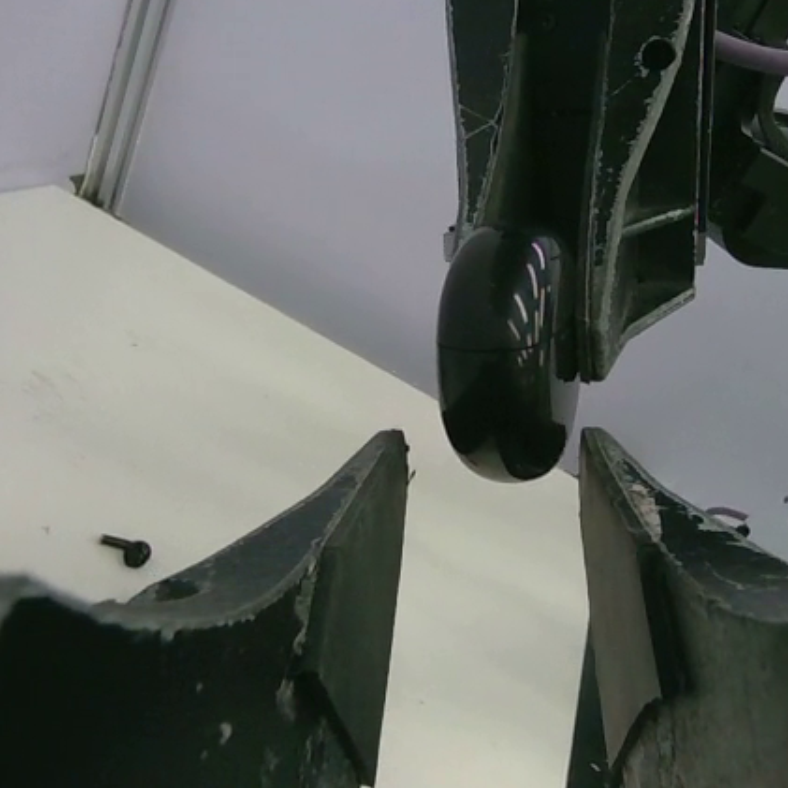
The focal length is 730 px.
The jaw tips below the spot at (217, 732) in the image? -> no
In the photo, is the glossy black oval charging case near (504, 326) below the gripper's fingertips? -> no
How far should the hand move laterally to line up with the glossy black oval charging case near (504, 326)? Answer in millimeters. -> right: 3
